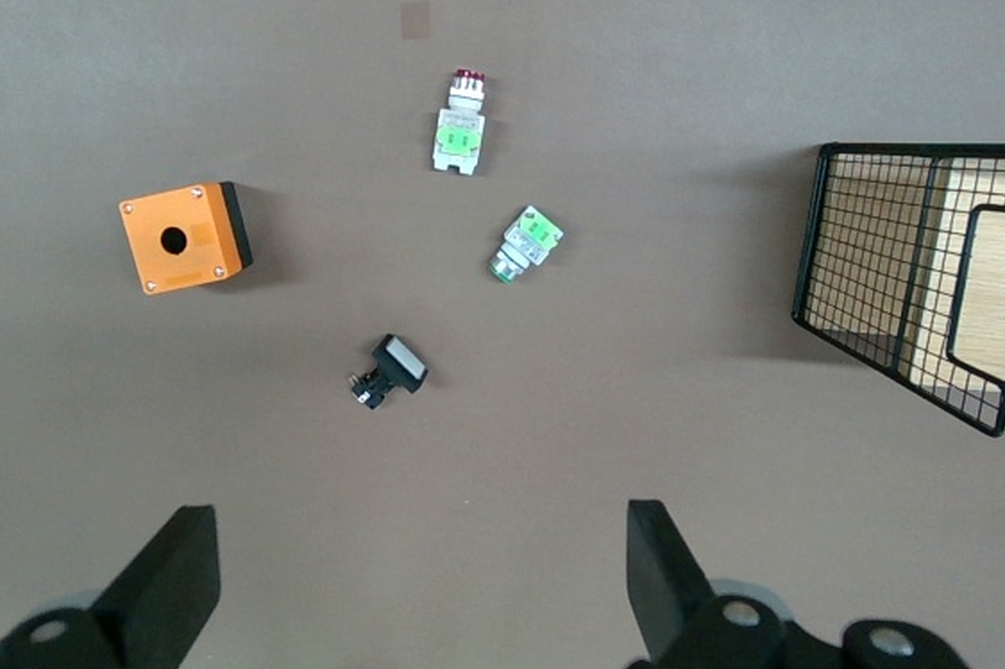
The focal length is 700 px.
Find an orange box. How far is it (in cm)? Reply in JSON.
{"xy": [188, 240], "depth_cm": 54.8}
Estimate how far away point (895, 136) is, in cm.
58.7
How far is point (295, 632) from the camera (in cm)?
67.9
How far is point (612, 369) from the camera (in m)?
0.626
